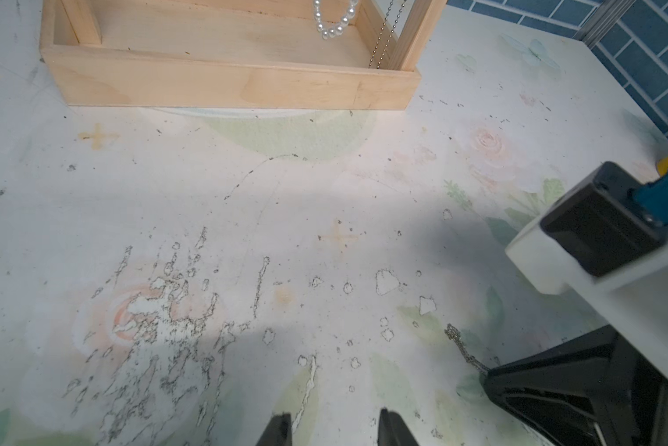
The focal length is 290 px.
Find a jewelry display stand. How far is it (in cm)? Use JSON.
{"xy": [152, 36], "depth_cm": 26.2}
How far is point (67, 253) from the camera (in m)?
0.168
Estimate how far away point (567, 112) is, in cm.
43.8
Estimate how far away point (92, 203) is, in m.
0.185
